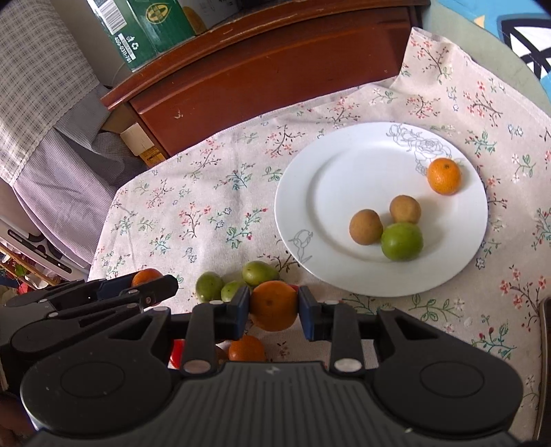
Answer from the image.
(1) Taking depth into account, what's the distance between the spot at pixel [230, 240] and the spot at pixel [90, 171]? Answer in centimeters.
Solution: 44.1 centimeters
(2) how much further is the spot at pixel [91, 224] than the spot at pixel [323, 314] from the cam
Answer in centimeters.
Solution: 44.8 centimeters
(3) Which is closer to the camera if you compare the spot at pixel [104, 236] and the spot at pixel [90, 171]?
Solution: The spot at pixel [104, 236]
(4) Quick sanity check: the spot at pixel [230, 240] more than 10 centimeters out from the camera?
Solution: Yes
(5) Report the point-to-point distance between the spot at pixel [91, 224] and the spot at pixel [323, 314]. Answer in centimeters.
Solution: 66.4 centimeters
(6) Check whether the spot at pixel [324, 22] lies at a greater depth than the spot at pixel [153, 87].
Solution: No
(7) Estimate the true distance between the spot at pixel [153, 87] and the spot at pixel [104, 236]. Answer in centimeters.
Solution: 25.1 centimeters
